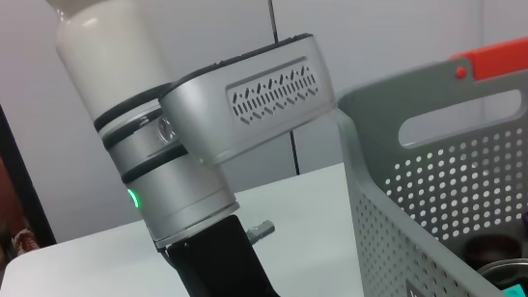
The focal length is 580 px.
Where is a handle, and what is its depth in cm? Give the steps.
Location: (525, 52)
Edge pixels: (500, 44), (507, 73)
Size in the image = sqrt((507 - 500)^2 + (73 - 44)^2) = 30 px
Actual size: about 2.4 cm
Depth = focal length * actual size / size in the image = 580 * 2.4 / 30 = 46.4 cm
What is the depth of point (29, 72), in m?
0.779
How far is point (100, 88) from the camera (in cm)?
33.5
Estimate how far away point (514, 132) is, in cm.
50.4
